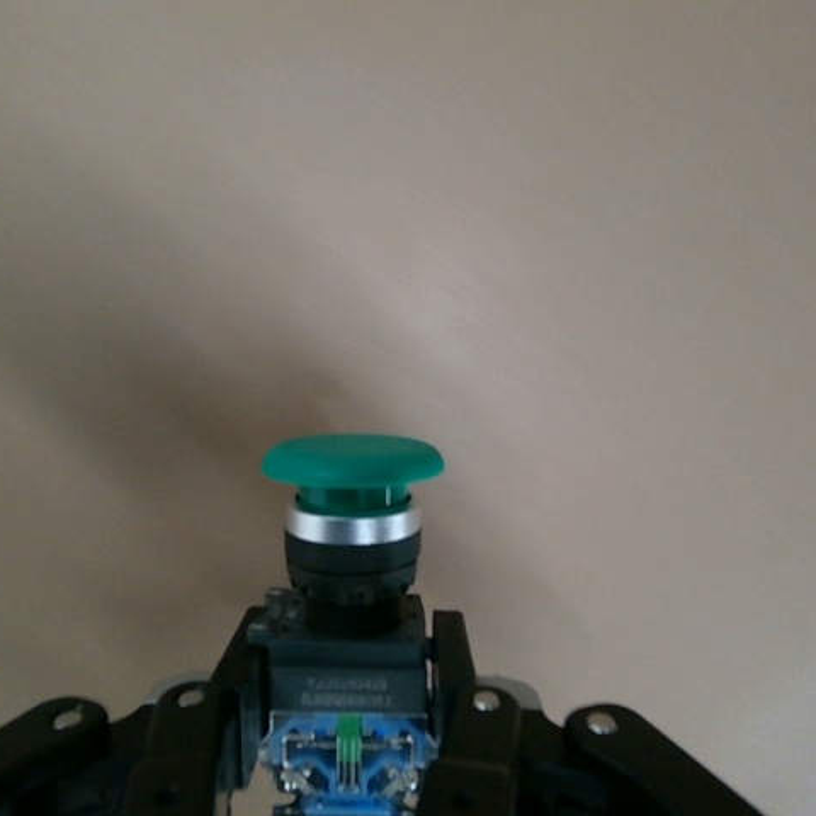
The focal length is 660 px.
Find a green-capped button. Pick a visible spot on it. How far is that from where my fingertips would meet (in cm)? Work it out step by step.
Where the fingertips would meet: pixel (358, 650), depth ≈ 16.4 cm
Green-capped button: pixel (347, 475), depth ≈ 13.2 cm
Ahead = object depth − fingertip depth = 13.2 − 16.4 = -3.2 cm
Right of the fingertips ≈ 0.0 cm
Down from the fingertips ≈ -4.7 cm
Straight-line distance = √(ahead² + right² + down²) = √((-3.2)² + 0.0² + (-4.7)²) = 5.7 cm
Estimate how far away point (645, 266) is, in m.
0.23
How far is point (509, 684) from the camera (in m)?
0.16
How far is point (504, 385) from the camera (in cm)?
22.6
